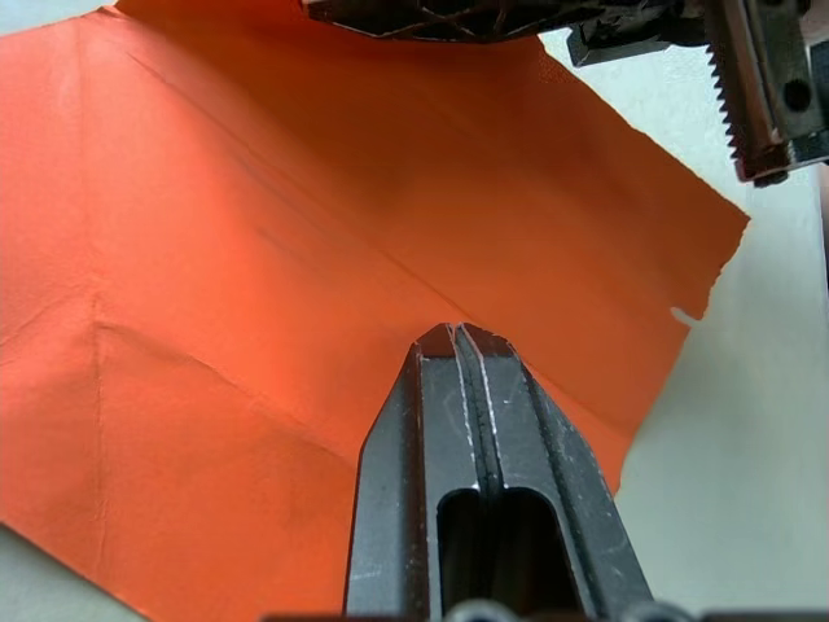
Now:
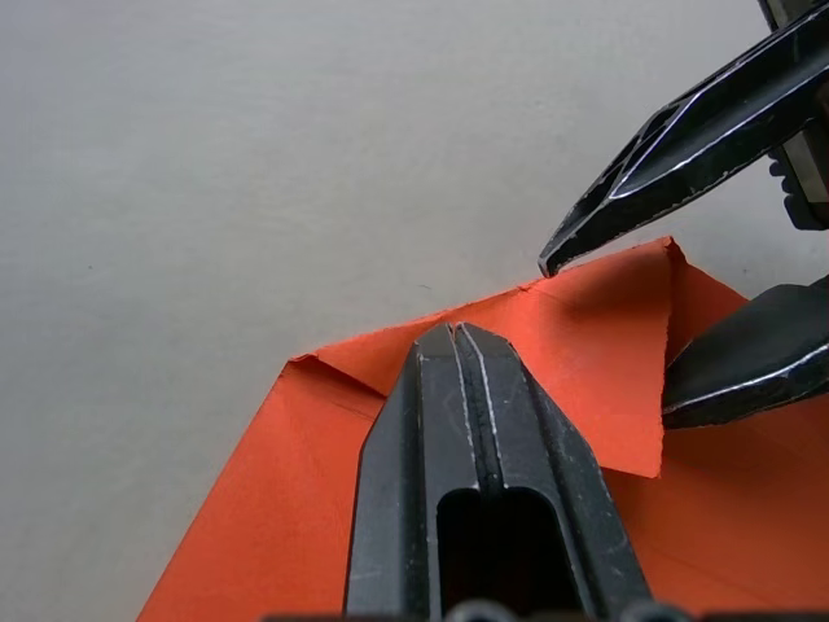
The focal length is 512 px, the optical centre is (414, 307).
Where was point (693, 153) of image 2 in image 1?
out of view
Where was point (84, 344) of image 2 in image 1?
out of view
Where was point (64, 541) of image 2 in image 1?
out of view
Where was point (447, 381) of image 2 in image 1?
on the gripper
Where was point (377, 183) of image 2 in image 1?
out of view
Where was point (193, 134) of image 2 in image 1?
out of view
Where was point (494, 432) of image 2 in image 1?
on the gripper
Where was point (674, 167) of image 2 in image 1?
out of view
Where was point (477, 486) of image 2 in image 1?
on the gripper
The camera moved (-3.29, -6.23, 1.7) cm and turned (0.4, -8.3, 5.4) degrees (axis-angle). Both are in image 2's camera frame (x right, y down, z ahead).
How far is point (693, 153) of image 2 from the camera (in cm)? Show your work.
In image 1: out of view, so can't triangulate
Depth ≈ 9.8 cm
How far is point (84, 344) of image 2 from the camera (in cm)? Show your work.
In image 1: out of view, so can't triangulate
Depth ≈ 10.4 cm
